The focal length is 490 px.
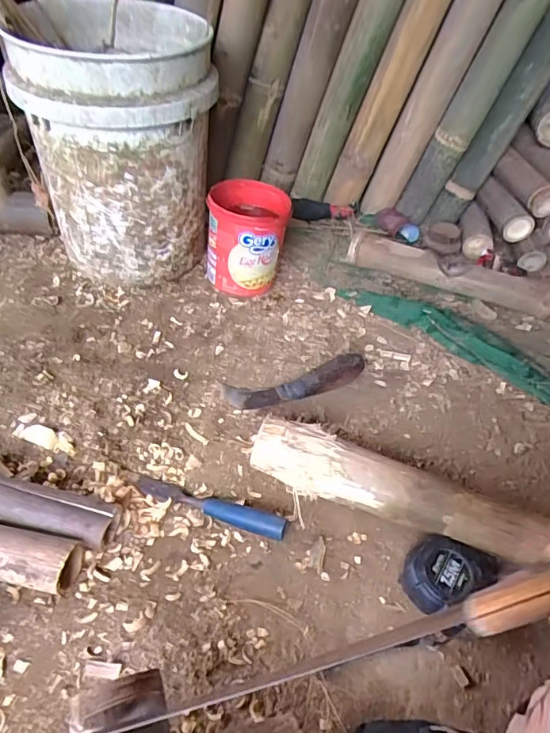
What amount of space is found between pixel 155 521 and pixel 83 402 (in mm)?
226

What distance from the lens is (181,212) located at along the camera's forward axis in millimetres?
818

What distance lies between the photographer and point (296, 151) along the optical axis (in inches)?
40.23

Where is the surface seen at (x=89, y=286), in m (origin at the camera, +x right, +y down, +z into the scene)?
(-0.329, -0.141, 0.871)

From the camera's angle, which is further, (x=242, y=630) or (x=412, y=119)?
(x=412, y=119)

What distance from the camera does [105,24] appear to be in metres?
0.806

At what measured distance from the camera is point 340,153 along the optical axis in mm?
1032

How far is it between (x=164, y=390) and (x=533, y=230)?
32.45 inches

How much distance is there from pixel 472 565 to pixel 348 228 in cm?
75.4

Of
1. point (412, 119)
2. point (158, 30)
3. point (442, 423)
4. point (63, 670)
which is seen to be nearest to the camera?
point (63, 670)

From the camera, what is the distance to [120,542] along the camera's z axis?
547 millimetres

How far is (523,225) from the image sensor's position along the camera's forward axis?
3.362 feet

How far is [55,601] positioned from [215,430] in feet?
0.908

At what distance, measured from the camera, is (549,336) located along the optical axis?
2.946 ft

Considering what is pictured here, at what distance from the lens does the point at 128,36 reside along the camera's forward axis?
0.817m

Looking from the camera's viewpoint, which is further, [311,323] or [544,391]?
[311,323]

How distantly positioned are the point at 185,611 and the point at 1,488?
0.784 ft

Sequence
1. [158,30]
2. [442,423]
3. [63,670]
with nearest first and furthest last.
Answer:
[63,670], [442,423], [158,30]

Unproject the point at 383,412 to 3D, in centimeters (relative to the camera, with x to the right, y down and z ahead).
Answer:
(16.1, 6.9, 72.8)

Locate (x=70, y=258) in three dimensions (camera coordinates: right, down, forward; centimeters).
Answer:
(-37.1, -19.5, 88.6)

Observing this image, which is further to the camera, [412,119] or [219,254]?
[412,119]

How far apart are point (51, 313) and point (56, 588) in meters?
0.486

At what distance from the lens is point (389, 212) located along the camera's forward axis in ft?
3.609
